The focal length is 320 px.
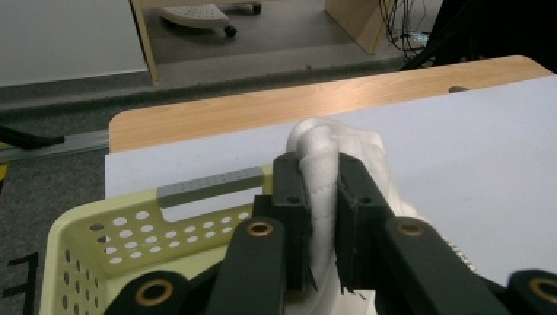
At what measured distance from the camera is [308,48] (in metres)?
1.721

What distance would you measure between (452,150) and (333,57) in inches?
54.80

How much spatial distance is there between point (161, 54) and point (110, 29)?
1.248 feet

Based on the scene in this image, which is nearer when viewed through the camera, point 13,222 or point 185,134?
point 185,134

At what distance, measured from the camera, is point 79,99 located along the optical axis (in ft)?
4.187

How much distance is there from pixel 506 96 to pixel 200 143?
0.485 metres

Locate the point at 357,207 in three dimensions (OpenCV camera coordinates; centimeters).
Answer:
(1.9, 1.2, 7.6)

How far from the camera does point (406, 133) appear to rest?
1.387 feet

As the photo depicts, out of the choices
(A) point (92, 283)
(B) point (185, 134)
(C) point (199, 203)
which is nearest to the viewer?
(A) point (92, 283)

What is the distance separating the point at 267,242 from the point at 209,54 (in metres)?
1.658

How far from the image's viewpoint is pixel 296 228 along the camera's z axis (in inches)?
3.09

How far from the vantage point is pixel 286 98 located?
48.0cm

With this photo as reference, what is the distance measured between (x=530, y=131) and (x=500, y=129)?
1.78 inches

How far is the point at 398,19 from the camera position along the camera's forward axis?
5.601 ft

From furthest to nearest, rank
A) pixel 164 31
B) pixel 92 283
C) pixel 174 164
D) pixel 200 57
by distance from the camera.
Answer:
pixel 164 31 → pixel 200 57 → pixel 174 164 → pixel 92 283

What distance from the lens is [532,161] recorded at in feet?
1.343

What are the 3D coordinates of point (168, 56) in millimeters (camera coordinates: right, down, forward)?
(-540, -497, 1558)

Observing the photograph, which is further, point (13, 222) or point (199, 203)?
point (13, 222)

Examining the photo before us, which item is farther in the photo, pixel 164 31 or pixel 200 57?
pixel 164 31

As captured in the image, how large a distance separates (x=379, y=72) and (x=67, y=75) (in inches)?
55.85

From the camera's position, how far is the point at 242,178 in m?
0.242

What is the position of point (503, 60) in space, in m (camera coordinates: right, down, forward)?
(0.454, -0.196, 0.630)

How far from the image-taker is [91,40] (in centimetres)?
118.3
